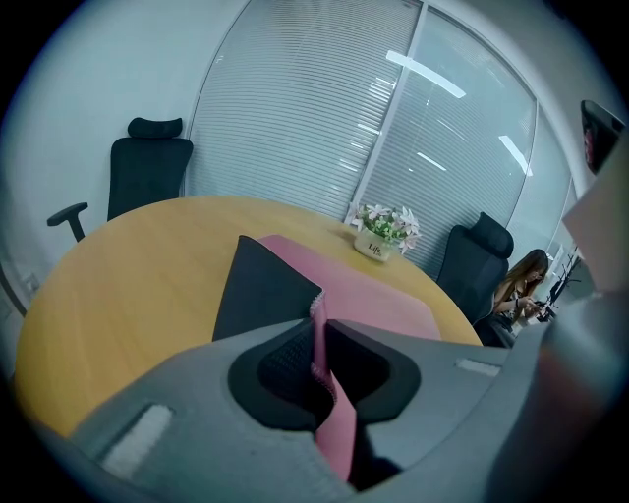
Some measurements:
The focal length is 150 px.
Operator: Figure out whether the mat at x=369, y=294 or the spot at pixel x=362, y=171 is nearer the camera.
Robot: Of the spot at pixel x=362, y=171 and the mat at x=369, y=294, the camera is closer to the mat at x=369, y=294.
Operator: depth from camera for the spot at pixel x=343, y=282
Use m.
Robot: The distance between the lens and the spot at pixel x=343, y=282 is 0.30 m.
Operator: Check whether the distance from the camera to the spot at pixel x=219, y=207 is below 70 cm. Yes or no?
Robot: yes
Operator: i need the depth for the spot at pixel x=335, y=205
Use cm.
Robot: The spot at pixel x=335, y=205 is at a depth of 76 cm.
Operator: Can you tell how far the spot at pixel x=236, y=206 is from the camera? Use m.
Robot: The spot at pixel x=236, y=206 has a depth from the camera of 0.48 m.
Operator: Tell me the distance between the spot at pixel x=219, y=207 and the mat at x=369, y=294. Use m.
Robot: Straight-line distance, the spot at pixel x=219, y=207 to the mat at x=369, y=294: 0.50 m.
